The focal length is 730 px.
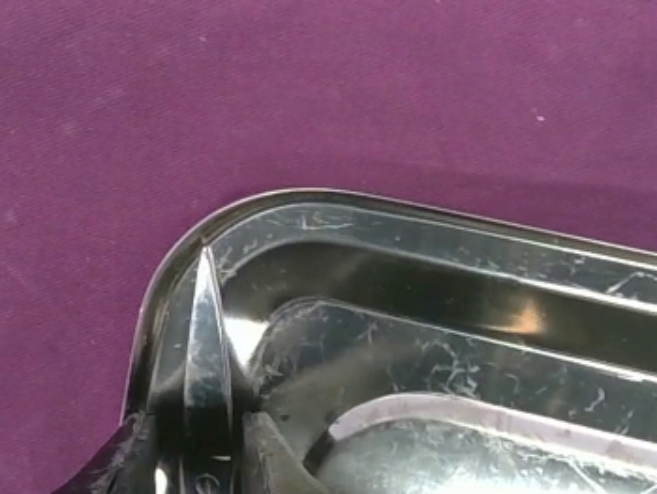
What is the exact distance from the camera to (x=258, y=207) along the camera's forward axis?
14.2 centimetres

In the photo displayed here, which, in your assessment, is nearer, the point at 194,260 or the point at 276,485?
the point at 276,485

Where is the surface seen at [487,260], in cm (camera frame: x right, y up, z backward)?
(3.0, -0.3, -14.4)

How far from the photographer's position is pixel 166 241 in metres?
0.142

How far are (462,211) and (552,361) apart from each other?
3.4 cm

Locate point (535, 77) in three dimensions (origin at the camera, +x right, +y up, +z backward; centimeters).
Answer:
(3.8, 3.1, -14.2)

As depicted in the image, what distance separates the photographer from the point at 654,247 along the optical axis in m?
0.147

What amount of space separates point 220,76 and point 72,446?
0.265 ft

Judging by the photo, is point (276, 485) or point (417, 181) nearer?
point (276, 485)

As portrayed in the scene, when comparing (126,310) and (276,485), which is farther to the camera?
(126,310)

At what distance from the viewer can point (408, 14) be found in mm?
140

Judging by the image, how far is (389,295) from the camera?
14.6 cm

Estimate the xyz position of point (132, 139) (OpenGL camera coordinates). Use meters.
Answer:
(-0.038, 0.021, -0.139)

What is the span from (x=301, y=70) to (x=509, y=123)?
40 millimetres

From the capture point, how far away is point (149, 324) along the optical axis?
142 millimetres

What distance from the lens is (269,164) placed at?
0.141 m

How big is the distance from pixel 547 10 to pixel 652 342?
0.214ft

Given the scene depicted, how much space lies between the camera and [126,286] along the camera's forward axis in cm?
14.2

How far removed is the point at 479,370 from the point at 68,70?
9.9 centimetres

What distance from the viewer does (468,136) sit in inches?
5.63

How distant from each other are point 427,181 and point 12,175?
8.0 centimetres
